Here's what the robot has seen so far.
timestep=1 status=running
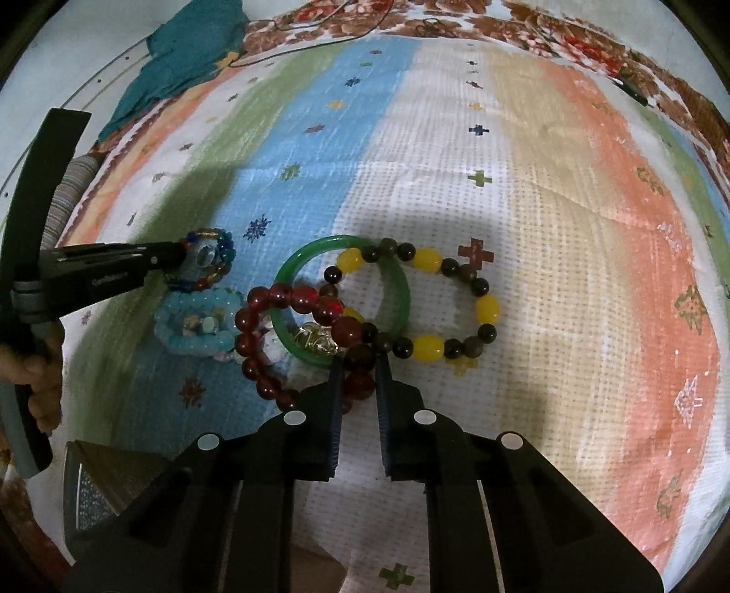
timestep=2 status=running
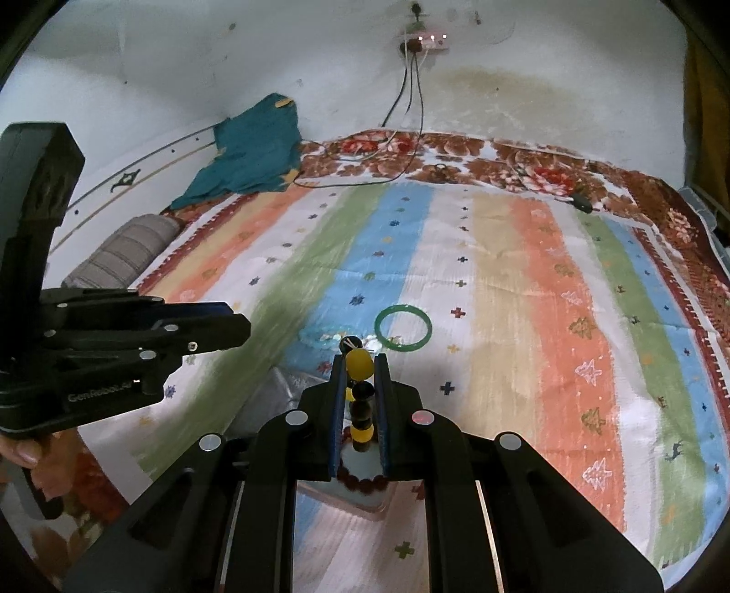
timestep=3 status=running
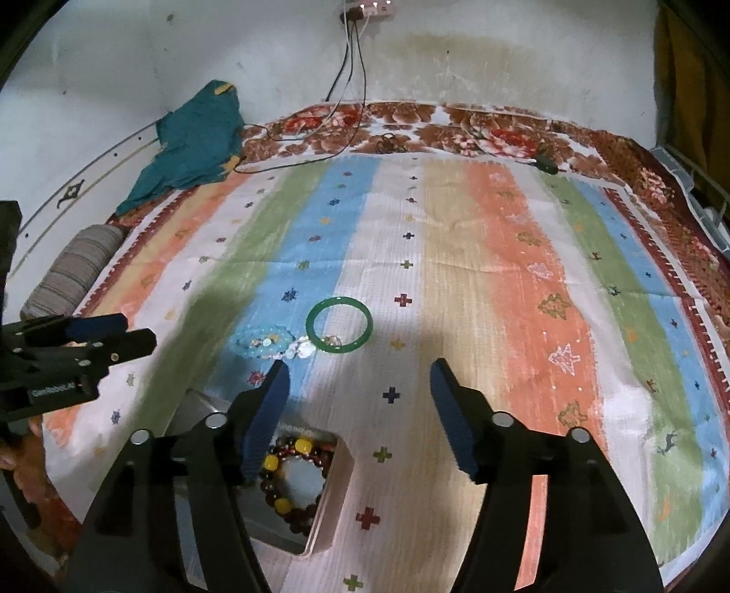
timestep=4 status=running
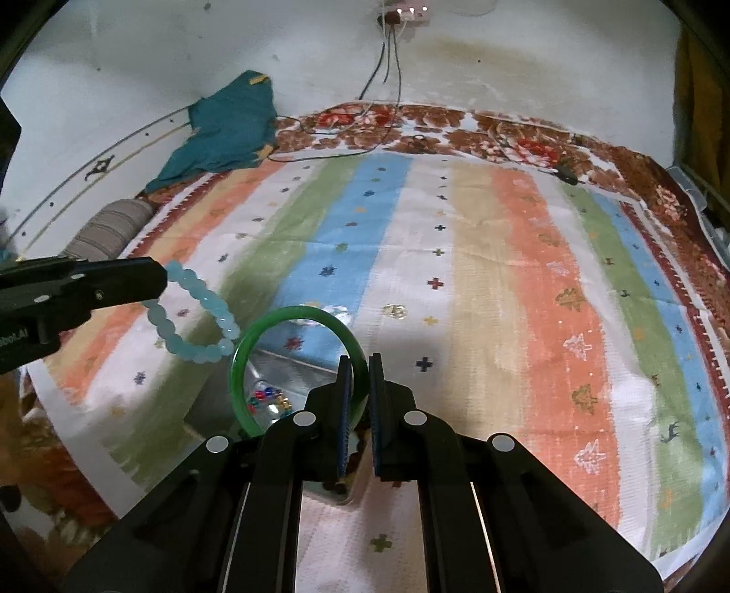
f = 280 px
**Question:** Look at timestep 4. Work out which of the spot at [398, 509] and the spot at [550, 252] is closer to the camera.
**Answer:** spot at [398, 509]

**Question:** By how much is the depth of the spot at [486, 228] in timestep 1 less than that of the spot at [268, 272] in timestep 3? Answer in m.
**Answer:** 0.237

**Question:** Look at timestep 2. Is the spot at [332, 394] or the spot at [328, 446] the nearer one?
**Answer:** spot at [328, 446]

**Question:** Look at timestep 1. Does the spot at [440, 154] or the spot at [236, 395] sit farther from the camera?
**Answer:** spot at [440, 154]

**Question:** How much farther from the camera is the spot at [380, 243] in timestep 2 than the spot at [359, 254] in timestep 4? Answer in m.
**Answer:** 0.114

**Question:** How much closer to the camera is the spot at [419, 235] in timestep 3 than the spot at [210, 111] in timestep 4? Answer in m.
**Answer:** 0.451

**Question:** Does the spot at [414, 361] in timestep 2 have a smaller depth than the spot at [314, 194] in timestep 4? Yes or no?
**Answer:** Yes

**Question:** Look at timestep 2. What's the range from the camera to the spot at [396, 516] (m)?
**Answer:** 0.183

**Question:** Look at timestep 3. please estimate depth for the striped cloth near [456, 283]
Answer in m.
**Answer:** 0.328

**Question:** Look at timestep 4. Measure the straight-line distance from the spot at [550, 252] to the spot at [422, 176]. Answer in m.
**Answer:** 0.323

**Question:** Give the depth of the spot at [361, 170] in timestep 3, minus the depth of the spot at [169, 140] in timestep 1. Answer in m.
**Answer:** 0.290

